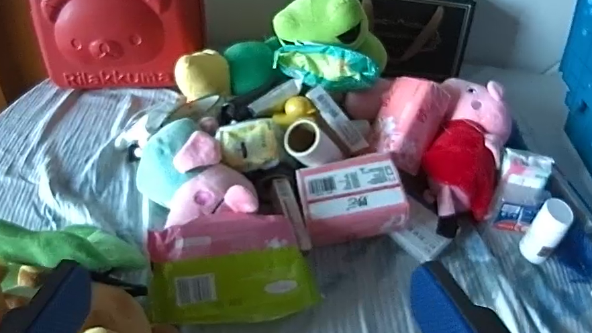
To set a cup down right next to the Peppa Pig plush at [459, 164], which side of the image should it go on, right or left?
A) left B) right
B)
If the arm must stay on the far side of the green wipes pack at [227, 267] from the Peppa Pig plush, which side of the green wipes pack should it be on, right or left?
A) right B) left
B)
Treating the picture as a map oriented with north at the top, which is further south: the Peppa Pig plush or the green wipes pack?
A) the green wipes pack B) the Peppa Pig plush
A)
